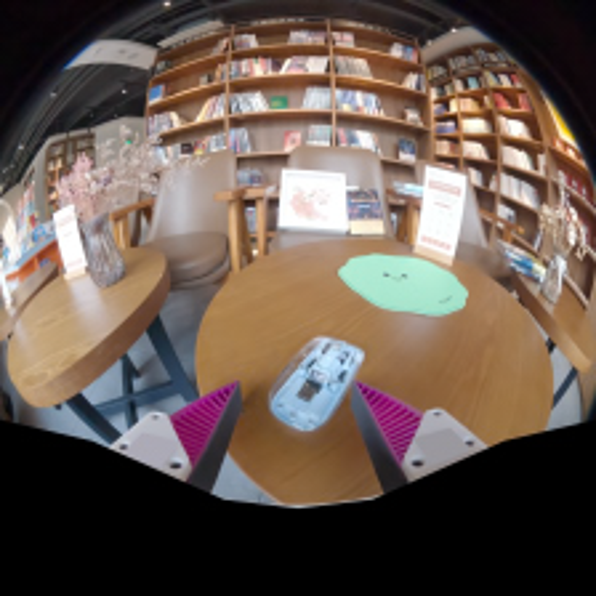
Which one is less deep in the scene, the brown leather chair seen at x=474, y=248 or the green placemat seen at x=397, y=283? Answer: The green placemat
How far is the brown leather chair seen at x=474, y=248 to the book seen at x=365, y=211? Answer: 62.7cm
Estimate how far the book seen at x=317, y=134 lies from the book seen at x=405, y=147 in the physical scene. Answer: 82.8cm
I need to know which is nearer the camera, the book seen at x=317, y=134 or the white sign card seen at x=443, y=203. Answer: The white sign card
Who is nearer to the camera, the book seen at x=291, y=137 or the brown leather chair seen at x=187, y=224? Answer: The brown leather chair
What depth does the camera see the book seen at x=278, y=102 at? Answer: 150.9cm
